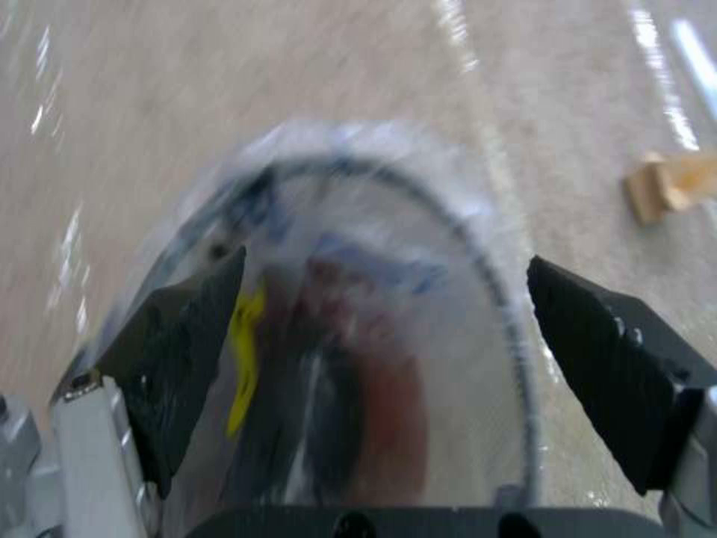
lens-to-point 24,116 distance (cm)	38.2
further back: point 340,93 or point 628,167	point 628,167
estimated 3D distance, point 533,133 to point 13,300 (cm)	74.6
